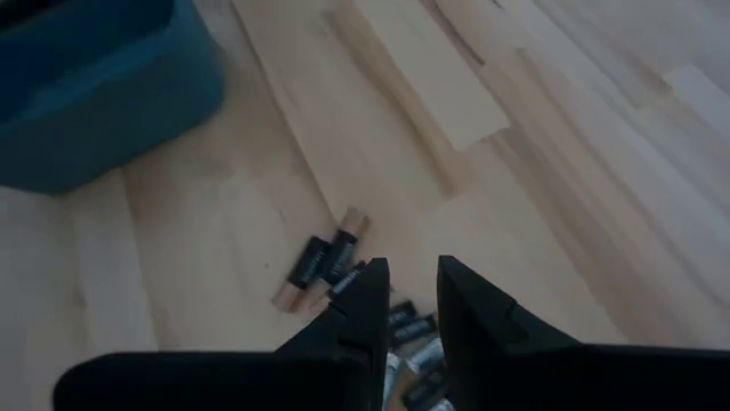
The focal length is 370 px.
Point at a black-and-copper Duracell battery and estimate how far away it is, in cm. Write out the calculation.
Position in the image: (308, 266)
Opposite edges: (280, 310), (323, 241)
Apparent span = sqrt((323 - 280)^2 + (310 - 241)^2) = 81 px
Actual span ≈ 4.8 cm
Distance = focal length * actual span / apparent span = 370 * 4.8 / 81 = 21.9 cm
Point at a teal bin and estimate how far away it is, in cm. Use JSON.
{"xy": [112, 74], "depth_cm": 22.2}
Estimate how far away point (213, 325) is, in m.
0.235
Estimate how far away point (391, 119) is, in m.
0.265
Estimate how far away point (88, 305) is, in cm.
25.7
